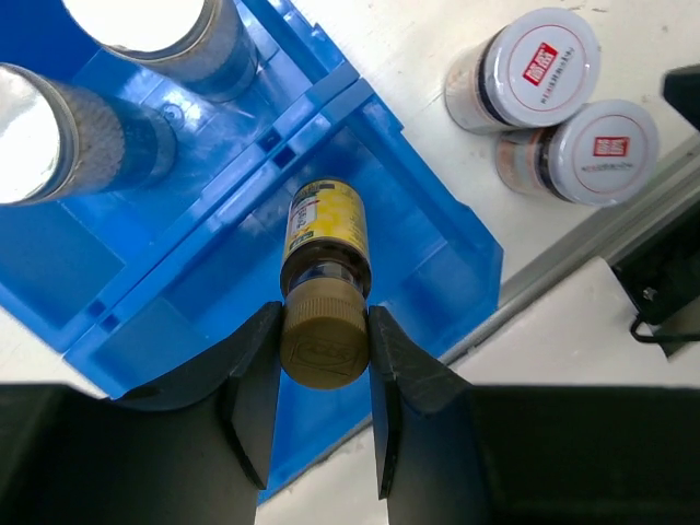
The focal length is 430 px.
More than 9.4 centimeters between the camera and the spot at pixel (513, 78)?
yes

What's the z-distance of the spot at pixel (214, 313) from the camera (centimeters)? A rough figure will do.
About 35 centimeters.

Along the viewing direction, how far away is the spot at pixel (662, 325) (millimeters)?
Looks like 371 millimeters.

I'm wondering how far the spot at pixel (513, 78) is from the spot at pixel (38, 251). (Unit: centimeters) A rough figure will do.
My estimate is 30 centimeters.

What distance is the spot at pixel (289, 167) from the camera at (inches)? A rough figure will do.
Maybe 9 inches.

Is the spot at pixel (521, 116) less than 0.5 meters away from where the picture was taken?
yes

